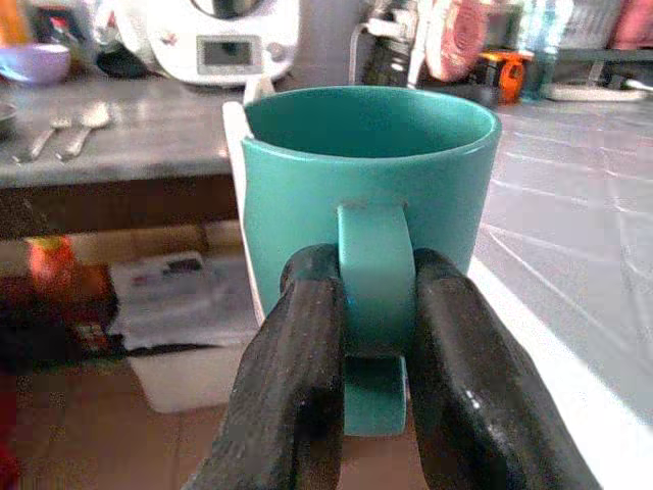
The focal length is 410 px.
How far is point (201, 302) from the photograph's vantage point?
0.94 meters

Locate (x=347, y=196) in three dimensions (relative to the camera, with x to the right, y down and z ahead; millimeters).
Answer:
(5, -9, 90)

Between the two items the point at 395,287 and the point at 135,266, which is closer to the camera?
the point at 395,287

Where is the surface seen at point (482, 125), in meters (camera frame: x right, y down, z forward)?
(0.051, -0.037, 0.133)

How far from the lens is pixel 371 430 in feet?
0.32

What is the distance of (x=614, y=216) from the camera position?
341 mm

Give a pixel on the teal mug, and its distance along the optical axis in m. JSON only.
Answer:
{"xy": [367, 195], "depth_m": 0.090}

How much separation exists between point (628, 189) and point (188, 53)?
736 mm

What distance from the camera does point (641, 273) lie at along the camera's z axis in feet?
0.87

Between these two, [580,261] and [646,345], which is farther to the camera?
[580,261]

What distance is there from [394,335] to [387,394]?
0.063 feet

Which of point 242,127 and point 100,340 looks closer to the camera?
point 242,127

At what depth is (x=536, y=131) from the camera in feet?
1.92

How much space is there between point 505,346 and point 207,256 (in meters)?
1.07

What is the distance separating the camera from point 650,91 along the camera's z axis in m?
0.79

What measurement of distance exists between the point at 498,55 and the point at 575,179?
420mm

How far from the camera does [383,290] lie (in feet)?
0.25

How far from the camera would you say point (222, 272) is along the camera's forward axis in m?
1.04
